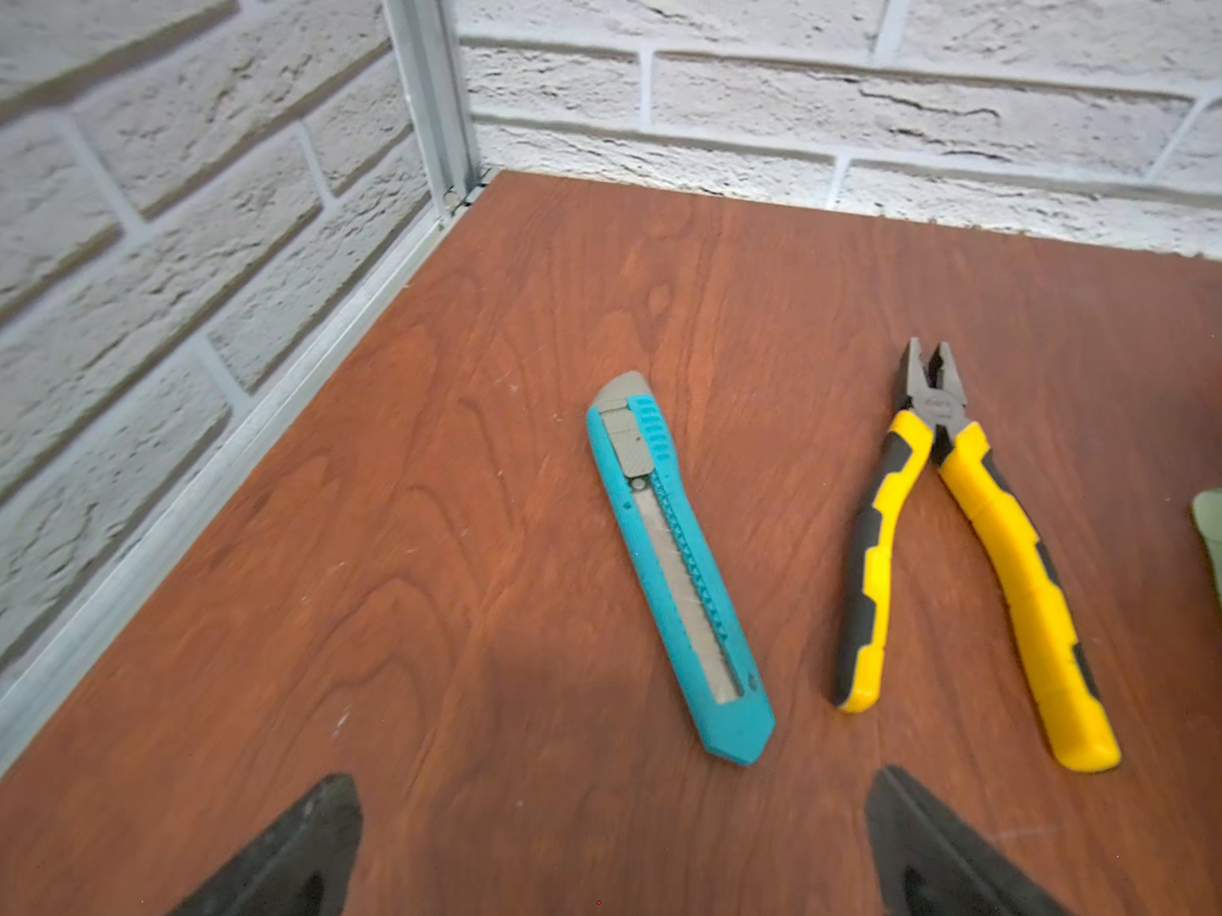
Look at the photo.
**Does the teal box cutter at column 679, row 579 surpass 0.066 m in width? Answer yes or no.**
no

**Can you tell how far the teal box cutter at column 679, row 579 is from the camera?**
194 mm

